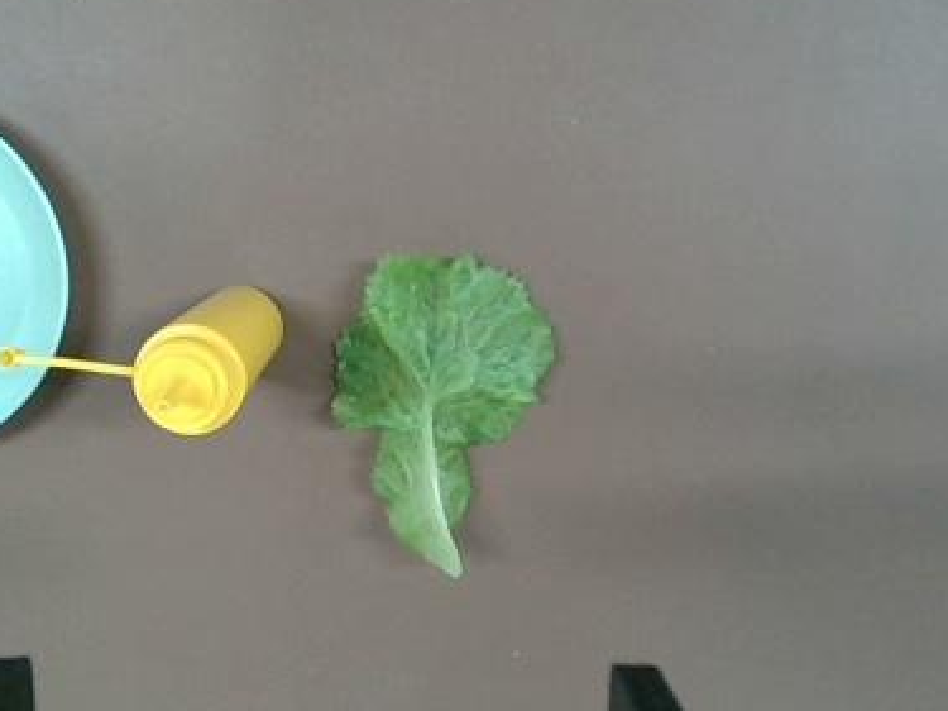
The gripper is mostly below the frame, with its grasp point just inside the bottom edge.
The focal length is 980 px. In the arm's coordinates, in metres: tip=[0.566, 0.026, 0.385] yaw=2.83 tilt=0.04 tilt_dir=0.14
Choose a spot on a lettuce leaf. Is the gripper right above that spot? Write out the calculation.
Lettuce leaf: pixel (448, 350)
Where the gripper would land: (393, 350)
Error right in the image ~ 0.029 m
Error up in the image ~ 0.000 m
Image right, in the arm's axes = (cos(yaw), sin(yaw)) = (cos(2.83), sin(2.83)) = (-0.952, 0.307)
Image up, in the arm's axes = (-sin(yaw), cos(yaw)) = (-0.307, -0.952)
Move = error right * image right + error up * image up = 0.029 * (-0.952, 0.307) + 0.000 * (-0.307, -0.952) = (-0.028, 0.009) m
Goal = tip + move = (0.566, 0.026) + (-0.028, 0.009) = (0.538, 0.035) m
Distance to move = sqrt((-0.028)**2 + 0.009**2) = 0.029 m
Lined up (within 0.02 m)? 0.029 >= 0.02, so no
